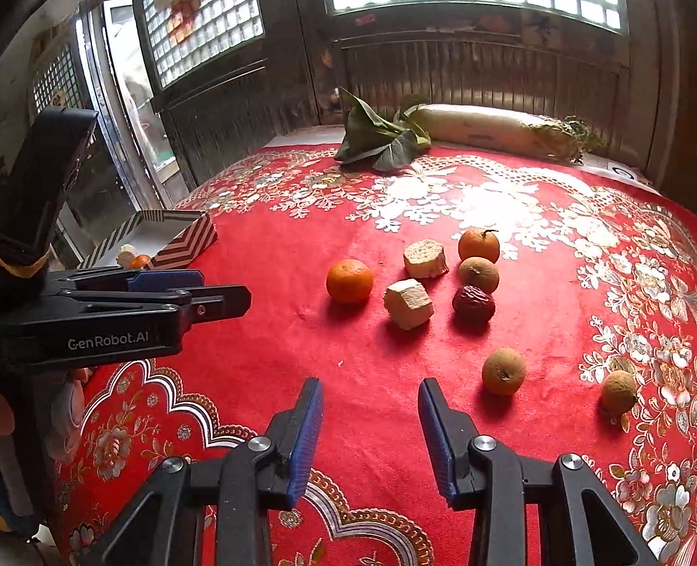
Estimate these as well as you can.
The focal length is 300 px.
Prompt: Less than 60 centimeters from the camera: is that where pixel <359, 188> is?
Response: yep

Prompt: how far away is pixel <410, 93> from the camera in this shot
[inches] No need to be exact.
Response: approximately 22 inches

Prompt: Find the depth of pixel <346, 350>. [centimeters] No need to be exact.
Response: approximately 18 centimeters

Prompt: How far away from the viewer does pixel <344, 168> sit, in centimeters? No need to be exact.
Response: approximately 40 centimeters

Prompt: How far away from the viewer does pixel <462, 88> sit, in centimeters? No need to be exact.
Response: approximately 49 centimeters

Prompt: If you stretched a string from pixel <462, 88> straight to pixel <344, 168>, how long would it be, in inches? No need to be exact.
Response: approximately 14 inches

